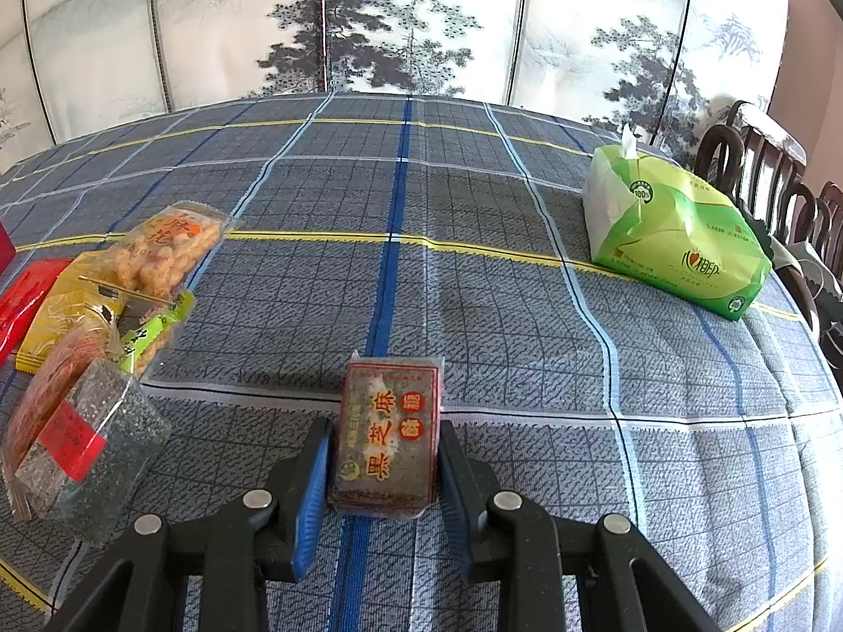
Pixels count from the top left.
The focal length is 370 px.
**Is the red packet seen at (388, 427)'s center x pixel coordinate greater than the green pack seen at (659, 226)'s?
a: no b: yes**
a

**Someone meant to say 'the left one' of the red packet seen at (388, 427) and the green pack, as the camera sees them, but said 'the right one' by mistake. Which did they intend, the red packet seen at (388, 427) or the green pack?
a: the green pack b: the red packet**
b

